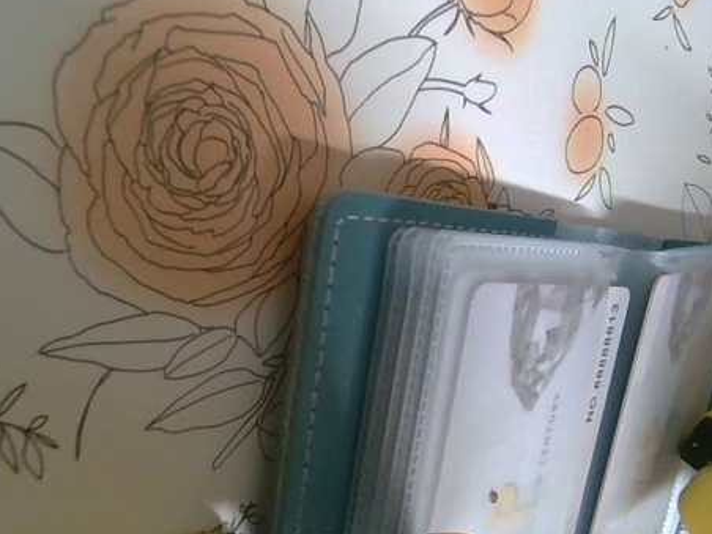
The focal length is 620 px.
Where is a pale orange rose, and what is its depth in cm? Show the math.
Position in the image: (205, 129)
Opposite edges: (113, 295), (257, 6)
Span in pixels = √((257 − 113)² + (295 − 6)²) = 323 px
Actual span ≈ 4.0 cm
Depth = focal length × actual span / span in pixels = 620 × 4.0 / 323 = 7.7 cm
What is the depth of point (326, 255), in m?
0.082
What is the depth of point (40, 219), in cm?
6.7
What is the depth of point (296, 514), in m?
0.090
